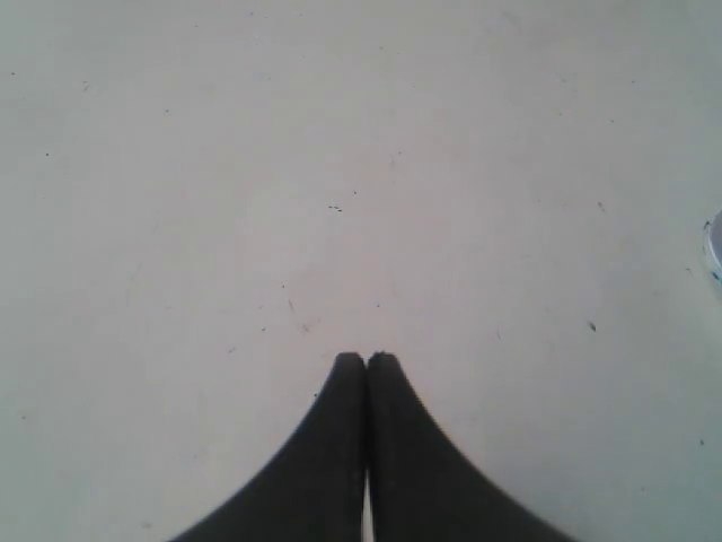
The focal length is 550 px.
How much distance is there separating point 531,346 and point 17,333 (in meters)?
0.244

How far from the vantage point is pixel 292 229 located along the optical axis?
299 millimetres

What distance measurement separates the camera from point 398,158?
328 millimetres

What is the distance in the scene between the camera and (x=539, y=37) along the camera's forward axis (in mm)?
399

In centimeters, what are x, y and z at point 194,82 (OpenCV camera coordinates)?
(-12.1, -12.0, 41.2)

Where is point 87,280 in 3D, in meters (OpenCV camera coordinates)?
(-0.142, 0.018, 0.293)

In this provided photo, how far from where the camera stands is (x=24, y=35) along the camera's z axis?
20.00 inches

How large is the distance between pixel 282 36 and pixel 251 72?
0.054 m

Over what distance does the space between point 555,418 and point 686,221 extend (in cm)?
12.7

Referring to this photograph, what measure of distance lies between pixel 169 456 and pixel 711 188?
0.934 feet

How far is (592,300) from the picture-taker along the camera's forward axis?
250 millimetres

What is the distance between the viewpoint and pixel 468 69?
38.3 centimetres

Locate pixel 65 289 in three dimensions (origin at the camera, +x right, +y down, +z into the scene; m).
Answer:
(-0.152, 0.022, 0.290)

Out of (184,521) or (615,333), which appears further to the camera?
(615,333)

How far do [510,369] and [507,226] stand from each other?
0.081 metres

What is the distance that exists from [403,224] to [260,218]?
0.262ft

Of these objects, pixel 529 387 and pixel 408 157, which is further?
pixel 408 157

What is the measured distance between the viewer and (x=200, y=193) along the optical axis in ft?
1.073

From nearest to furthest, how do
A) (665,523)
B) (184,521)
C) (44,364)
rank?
(665,523), (184,521), (44,364)

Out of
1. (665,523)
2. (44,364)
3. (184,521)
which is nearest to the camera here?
(665,523)

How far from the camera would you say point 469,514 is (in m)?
0.064

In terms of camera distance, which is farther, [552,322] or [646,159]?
[646,159]

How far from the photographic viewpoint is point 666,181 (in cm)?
29.1
